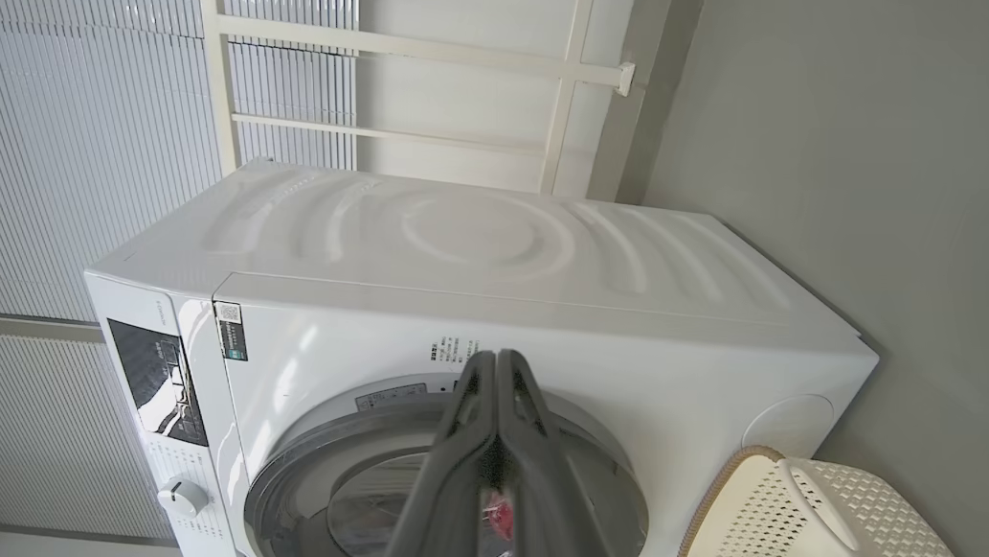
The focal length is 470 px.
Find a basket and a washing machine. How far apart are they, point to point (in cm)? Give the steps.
Basket: at (812, 555), depth: about 54.6 cm
Washing machine: at (302, 304), depth: about 43.1 cm
Offset across the image: about 63.4 cm
Depth offset = 54.6 - 43.1 = 11.5 cm
Total distance = sqrt(offset across the image^2 + depth offset^2) = sqrt(63.4^2 + 11.5^2) = 64.4 cm
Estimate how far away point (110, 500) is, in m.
1.757
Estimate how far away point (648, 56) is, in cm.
101.3
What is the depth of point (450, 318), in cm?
44.2
